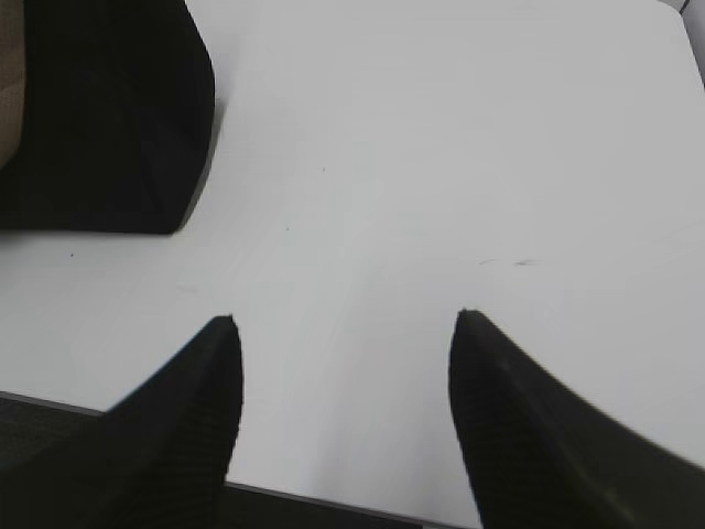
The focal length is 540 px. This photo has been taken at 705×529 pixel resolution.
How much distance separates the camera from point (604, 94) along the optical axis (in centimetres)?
45.9

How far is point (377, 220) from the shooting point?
38.0cm

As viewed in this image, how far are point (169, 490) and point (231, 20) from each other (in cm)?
48.4

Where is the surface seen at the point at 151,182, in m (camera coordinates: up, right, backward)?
(0.038, -0.126, -0.335)

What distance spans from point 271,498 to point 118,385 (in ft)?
0.355

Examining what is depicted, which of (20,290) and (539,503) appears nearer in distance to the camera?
(539,503)

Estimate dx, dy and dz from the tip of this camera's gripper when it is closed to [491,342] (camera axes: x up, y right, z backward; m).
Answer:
(0.007, 0.027, 0.018)

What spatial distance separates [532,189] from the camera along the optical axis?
1.318 feet

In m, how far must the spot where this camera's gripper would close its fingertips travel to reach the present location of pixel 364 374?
0.206

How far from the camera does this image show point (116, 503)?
0.188 feet

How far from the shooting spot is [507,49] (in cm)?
48.5

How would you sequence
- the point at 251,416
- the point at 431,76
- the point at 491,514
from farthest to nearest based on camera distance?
the point at 431,76, the point at 251,416, the point at 491,514

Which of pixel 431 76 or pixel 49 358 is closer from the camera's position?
pixel 49 358

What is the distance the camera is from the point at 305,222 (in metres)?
0.377

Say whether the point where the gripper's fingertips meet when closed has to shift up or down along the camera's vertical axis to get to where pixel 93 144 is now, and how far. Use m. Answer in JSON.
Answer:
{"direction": "up", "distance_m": 0.083}

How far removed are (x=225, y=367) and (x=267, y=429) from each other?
0.708 feet

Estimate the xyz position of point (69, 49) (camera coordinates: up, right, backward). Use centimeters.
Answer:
(10.2, -14.9, -28.5)

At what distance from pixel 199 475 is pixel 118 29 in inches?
10.55

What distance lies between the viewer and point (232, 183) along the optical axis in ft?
1.286

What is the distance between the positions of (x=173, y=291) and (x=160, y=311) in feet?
0.049

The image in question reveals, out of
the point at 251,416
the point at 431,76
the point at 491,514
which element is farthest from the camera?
the point at 431,76

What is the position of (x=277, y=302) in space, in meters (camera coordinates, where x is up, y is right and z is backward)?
(-0.037, -0.049, -0.343)

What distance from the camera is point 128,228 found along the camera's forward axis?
1.189 ft

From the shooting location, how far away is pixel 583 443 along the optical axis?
72 mm

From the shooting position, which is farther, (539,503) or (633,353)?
(633,353)

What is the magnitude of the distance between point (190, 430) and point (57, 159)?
0.293 m

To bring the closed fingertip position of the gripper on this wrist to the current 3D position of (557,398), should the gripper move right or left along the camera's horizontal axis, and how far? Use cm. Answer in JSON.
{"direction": "right", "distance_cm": 3.3}
